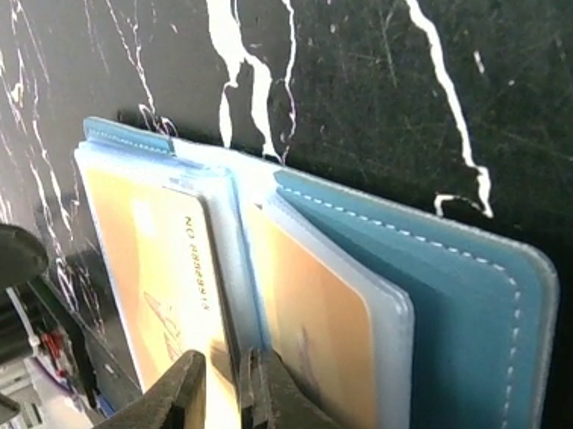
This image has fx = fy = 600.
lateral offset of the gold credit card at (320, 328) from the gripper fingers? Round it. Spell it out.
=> right by two centimetres
